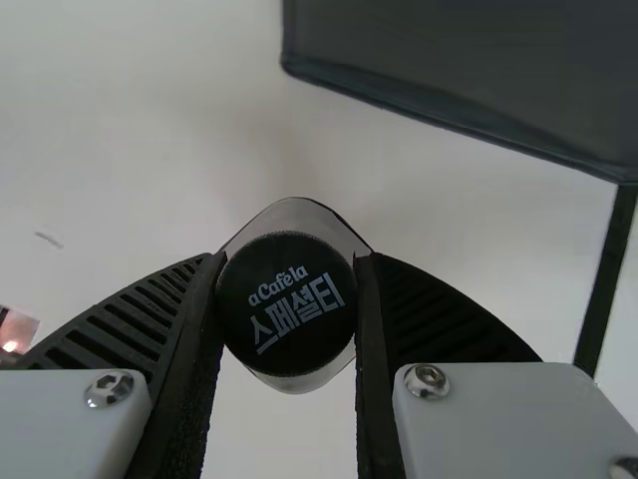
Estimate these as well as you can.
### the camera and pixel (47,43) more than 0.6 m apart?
No.

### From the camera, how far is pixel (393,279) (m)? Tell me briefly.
Roughly 0.100 m from the viewpoint.

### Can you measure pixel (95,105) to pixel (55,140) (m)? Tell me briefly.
Around 0.040 m.

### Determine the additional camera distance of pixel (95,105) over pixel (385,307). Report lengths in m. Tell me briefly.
Estimated 0.207 m.

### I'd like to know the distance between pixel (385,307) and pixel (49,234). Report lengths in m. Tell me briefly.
Around 0.289 m, point to point.

